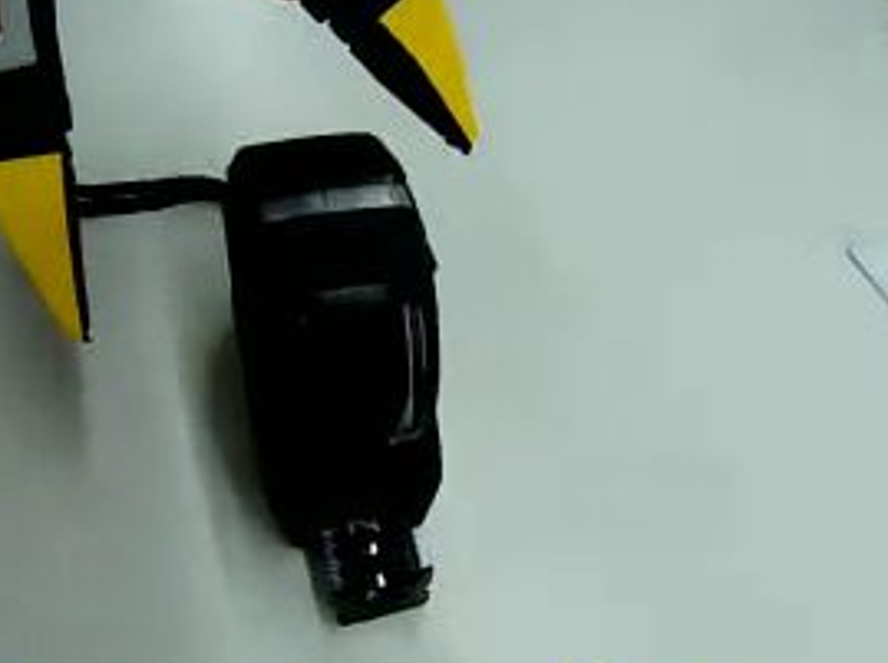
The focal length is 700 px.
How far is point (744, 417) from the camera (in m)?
0.211
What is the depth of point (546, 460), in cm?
20.2
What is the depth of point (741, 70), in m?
0.383
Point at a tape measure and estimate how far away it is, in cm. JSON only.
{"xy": [338, 357], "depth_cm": 14.4}
